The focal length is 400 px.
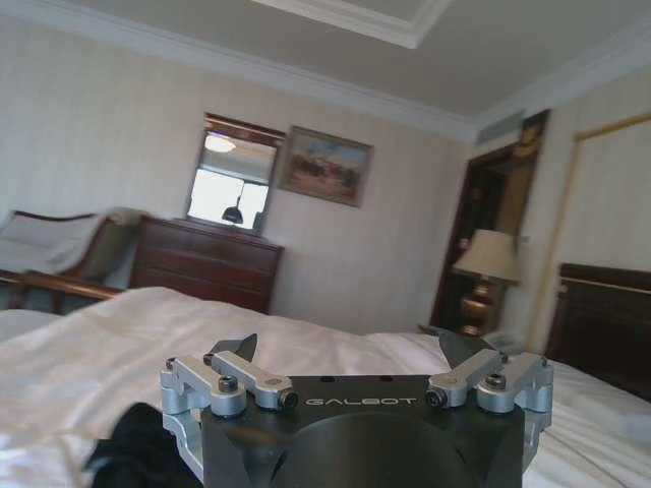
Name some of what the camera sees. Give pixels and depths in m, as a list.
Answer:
- shirt (138,451): 0.529 m

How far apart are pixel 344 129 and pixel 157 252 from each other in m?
1.969

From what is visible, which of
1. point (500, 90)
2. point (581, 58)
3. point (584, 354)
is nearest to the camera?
point (584, 354)

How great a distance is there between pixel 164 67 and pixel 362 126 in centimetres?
183.9

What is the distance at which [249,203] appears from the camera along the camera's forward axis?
3635 millimetres

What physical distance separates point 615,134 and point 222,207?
289.9 cm

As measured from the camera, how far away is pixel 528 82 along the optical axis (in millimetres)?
2935

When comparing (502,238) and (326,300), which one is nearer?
(502,238)

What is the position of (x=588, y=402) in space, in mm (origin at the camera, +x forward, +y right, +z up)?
(1404, 921, -541)

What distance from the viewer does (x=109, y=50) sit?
3452 millimetres

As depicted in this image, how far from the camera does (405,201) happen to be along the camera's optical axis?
3.839 meters

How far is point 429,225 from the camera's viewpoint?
12.720 feet

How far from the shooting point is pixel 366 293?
382.9 centimetres

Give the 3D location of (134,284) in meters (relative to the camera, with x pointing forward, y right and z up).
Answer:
(3.117, -1.499, -0.276)

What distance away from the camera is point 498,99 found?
330.1 cm

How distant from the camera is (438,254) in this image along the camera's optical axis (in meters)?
3.901

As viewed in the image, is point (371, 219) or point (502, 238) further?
point (371, 219)

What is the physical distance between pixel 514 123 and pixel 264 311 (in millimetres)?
2483
